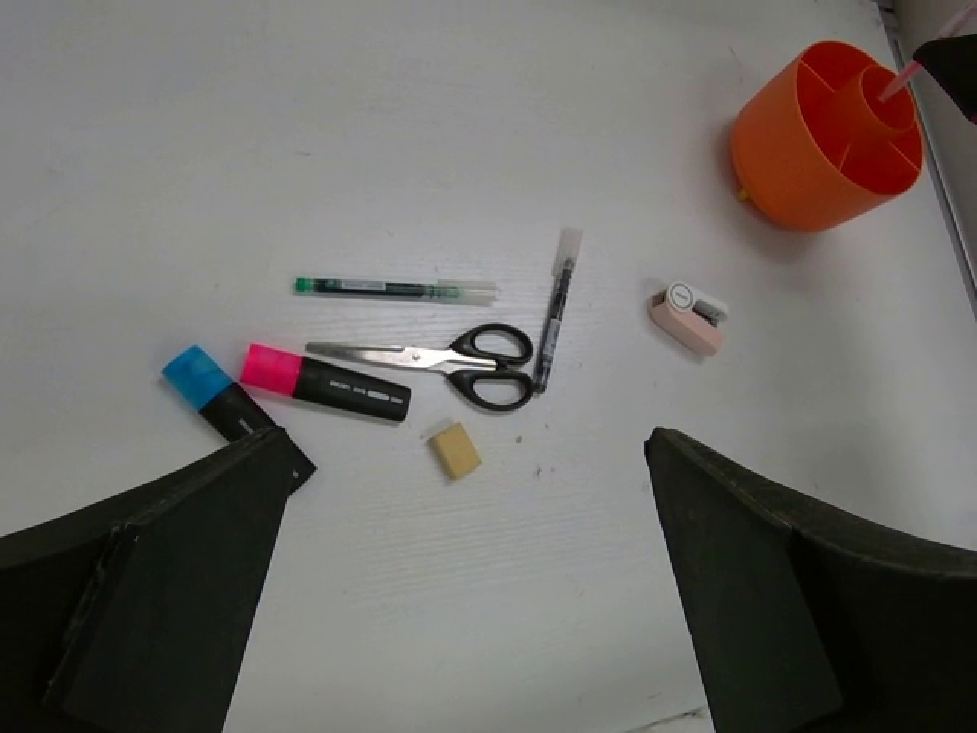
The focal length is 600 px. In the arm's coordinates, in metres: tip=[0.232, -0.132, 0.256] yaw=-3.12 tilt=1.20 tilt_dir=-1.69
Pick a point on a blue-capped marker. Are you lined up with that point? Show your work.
Blue-capped marker: at (194, 374)
Where the gripper would land if lowered vertically: (348, 508)
Offset right in the image ≈ -0.094 m
Offset up in the image ≈ 0.072 m
Image right, in the arm's axes = (cos(yaw), sin(yaw)) = (cos(-3.12), sin(-3.12)) = (-1.000, -0.022)
Image up, in the arm's axes = (-sin(yaw), cos(yaw)) = (0.022, -1.000)
Move = offset right × image right + offset up × image up = -0.094 × (-1.000, -0.022) + 0.072 × (0.022, -1.000) = (0.096, -0.070) m
Target = tip + move = (0.232, -0.132) + (0.096, -0.070) = (0.328, -0.202) m
Distance to move = √(0.096² + (-0.070)²) = 0.119 m
Lined up (within 0.02 m)? 0.119 ≥ 0.02, so no
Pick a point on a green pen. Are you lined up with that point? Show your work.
Green pen: at (446, 290)
Where the gripper would land if lowered vertically: (348, 508)
Offset right in the image ≈ 0.058 m
Offset up in the image ≈ 0.152 m
Image right, in the arm's axes = (cos(yaw), sin(yaw)) = (cos(-3.12), sin(-3.12)) = (-1.000, -0.022)
Image up, in the arm's axes = (-sin(yaw), cos(yaw)) = (0.022, -1.000)
Move = offset right × image right + offset up × image up = 0.058 × (-1.000, -0.022) + 0.152 × (0.022, -1.000) = (-0.055, -0.153) m
Target = tip + move = (0.232, -0.132) + (-0.055, -0.153) = (0.177, -0.285) m
Distance to move = √((-0.055)² + (-0.153)²) = 0.163 m
Lined up (within 0.02 m)? 0.163 ≥ 0.02, so no
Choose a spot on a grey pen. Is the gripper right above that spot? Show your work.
Grey pen: at (571, 237)
Where the gripper would land if lowered vertically: (348, 508)
Offset right in the image ≈ 0.162 m
Offset up in the image ≈ 0.216 m
Image right, in the arm's axes = (cos(yaw), sin(yaw)) = (cos(-3.12), sin(-3.12)) = (-1.000, -0.022)
Image up, in the arm's axes = (-sin(yaw), cos(yaw)) = (0.022, -1.000)
Move = offset right × image right + offset up × image up = 0.162 × (-1.000, -0.022) + 0.216 × (0.022, -1.000) = (-0.157, -0.220) m
Target = tip + move = (0.232, -0.132) + (-0.157, -0.220) = (0.075, -0.352) m
Distance to move = √((-0.157)² + (-0.220)²) = 0.270 m
Lined up (within 0.02 m)? 0.270 ≥ 0.02, so no
